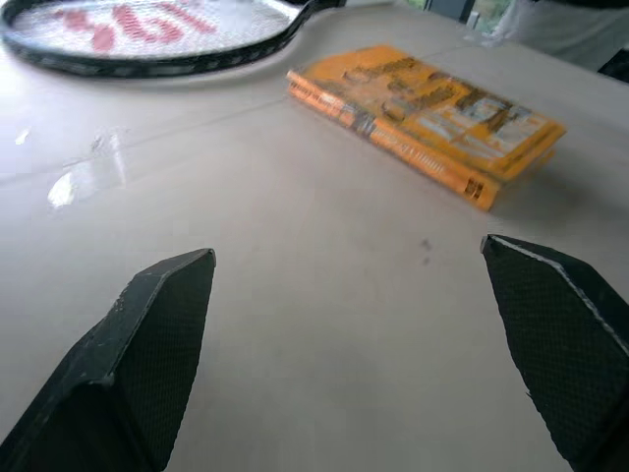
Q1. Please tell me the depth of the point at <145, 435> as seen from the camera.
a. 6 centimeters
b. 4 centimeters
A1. a.

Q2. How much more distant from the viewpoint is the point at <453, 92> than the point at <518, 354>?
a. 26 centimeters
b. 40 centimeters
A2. a.

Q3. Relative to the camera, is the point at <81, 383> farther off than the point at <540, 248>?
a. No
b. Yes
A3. a.

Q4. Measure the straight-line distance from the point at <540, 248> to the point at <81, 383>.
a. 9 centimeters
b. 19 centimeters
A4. a.

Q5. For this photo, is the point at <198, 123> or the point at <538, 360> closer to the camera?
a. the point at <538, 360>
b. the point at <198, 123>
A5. a.

